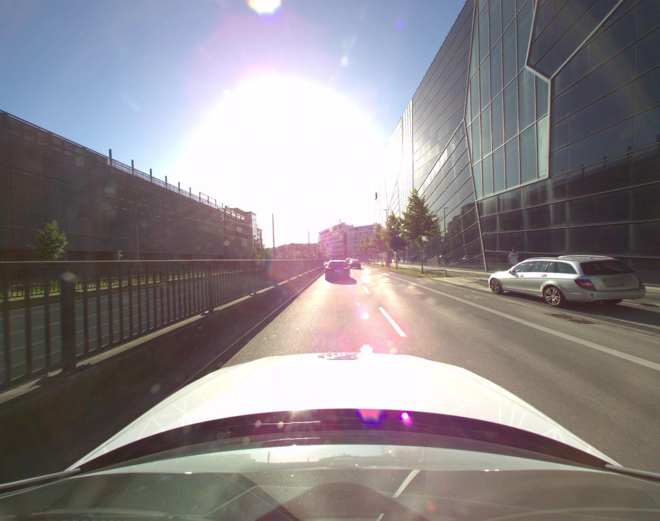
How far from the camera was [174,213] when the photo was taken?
70.5 m

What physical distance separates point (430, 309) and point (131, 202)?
70.4 m

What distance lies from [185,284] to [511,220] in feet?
63.0

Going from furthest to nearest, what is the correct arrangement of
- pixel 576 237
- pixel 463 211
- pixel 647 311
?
1. pixel 463 211
2. pixel 576 237
3. pixel 647 311

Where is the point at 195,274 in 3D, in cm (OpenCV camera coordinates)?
(-239, 26, 426)

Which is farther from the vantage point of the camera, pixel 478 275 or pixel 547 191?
pixel 478 275

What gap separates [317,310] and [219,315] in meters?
2.86

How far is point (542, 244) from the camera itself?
1411cm

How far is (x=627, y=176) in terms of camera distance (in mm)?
9796

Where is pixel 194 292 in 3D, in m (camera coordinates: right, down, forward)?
(-2.37, 0.55, 4.17)

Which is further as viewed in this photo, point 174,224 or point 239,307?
point 174,224

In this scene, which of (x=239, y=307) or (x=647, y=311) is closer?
(x=239, y=307)

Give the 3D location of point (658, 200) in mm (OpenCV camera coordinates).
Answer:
(11655, -2097, 8901)

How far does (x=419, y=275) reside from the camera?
1903 centimetres

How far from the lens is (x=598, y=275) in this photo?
257 inches

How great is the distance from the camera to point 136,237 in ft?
183

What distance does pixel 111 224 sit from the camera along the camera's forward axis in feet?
165

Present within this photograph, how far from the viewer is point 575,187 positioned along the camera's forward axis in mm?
11914

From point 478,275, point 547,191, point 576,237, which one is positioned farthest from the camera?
point 478,275

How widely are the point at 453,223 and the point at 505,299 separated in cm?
1809

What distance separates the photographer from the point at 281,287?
31.9 ft

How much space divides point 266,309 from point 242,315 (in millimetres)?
828

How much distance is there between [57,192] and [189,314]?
193 feet
